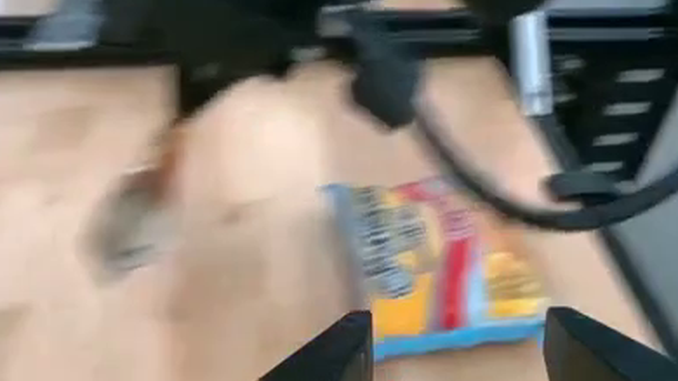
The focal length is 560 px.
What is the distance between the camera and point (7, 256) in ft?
1.240

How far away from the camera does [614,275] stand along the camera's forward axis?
0.353m

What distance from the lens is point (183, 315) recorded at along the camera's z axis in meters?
0.339

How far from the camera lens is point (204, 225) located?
1.303 ft

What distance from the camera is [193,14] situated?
0.636ft

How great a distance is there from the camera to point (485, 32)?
568 millimetres

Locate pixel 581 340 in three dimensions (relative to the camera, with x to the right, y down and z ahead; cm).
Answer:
(3.8, 2.3, 8.4)

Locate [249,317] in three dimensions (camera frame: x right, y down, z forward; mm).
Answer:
(-52, 75, 336)

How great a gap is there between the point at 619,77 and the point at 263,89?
38.3 cm

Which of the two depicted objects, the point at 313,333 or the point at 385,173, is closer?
the point at 313,333

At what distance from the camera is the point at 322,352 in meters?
0.084

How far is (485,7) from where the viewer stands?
0.606ft

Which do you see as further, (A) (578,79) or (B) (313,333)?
(A) (578,79)

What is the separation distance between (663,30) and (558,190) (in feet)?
1.025

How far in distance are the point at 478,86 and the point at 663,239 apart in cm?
124.4

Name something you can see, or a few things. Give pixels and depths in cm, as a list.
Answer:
- noodle packet (433, 263): 31.1 cm

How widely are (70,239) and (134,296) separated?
0.237 feet

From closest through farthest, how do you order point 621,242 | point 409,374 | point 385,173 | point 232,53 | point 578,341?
point 578,341 → point 232,53 → point 409,374 → point 621,242 → point 385,173
